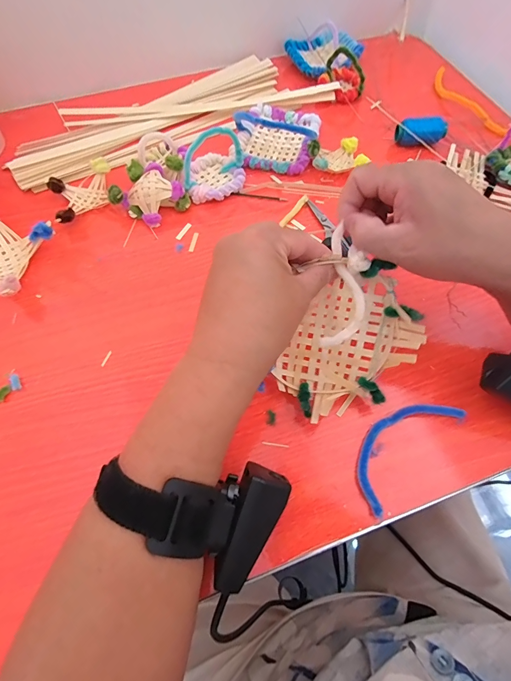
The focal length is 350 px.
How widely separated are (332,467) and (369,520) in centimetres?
4.2

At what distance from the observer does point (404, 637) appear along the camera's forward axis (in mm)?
256

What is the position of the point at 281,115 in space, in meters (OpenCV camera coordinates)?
(0.033, -0.285, 0.440)

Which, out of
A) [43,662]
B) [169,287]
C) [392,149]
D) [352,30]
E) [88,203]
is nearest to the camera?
[43,662]

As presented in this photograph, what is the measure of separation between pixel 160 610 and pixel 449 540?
379 mm

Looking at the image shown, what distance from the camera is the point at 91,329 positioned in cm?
31.6

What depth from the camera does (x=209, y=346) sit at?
19.5 centimetres

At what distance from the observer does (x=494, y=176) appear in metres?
0.384

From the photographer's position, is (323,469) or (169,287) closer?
(323,469)

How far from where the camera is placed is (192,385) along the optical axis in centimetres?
19.1

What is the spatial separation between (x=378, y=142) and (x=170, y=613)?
0.505m

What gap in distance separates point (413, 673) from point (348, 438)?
0.437 ft

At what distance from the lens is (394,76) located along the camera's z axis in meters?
0.518

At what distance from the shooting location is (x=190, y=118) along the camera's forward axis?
1.424 feet

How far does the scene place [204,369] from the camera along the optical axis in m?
0.193

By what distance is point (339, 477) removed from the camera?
0.845ft

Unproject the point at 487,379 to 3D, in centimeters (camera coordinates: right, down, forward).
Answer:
(16.5, 2.8, 24.7)

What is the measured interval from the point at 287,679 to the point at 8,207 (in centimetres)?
53.7

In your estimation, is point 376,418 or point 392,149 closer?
point 376,418

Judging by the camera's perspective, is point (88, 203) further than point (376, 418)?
Yes

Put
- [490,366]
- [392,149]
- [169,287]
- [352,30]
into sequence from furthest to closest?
[352,30] > [392,149] > [169,287] > [490,366]

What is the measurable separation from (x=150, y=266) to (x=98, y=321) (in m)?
0.074

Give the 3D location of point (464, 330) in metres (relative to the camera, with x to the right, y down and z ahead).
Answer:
(0.192, -0.009, 0.319)
